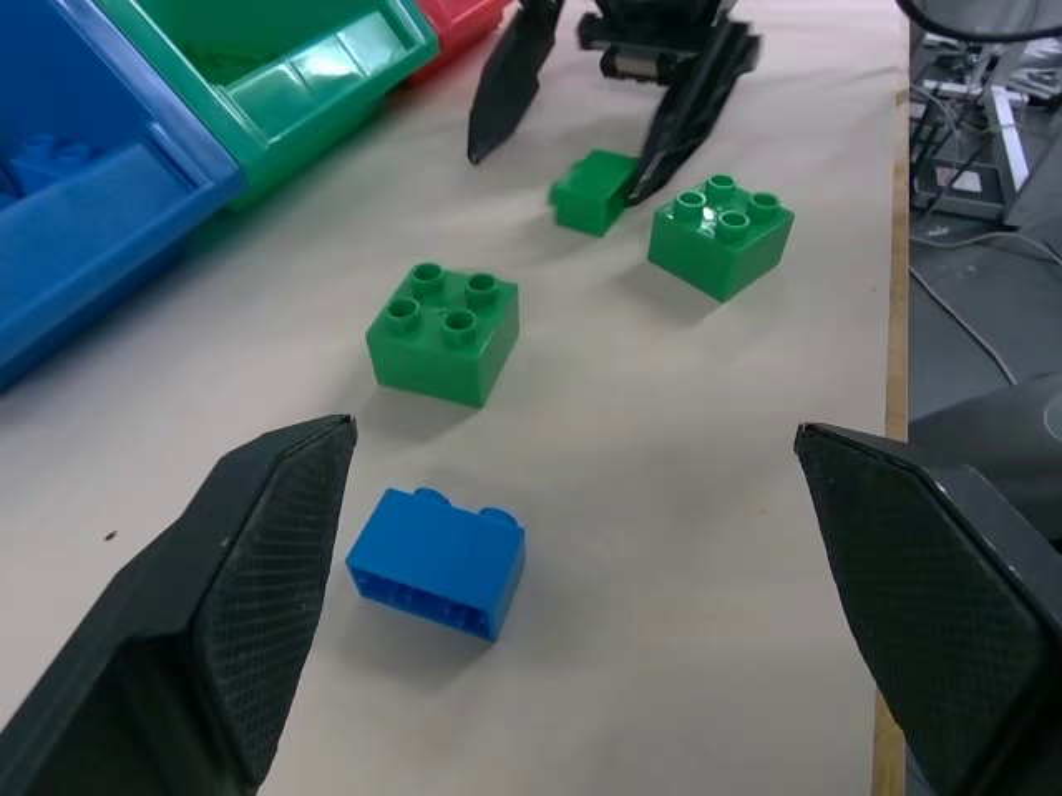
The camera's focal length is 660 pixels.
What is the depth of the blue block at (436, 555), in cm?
13.3
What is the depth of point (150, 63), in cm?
18.6
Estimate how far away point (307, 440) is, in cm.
8.5
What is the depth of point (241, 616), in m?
0.064
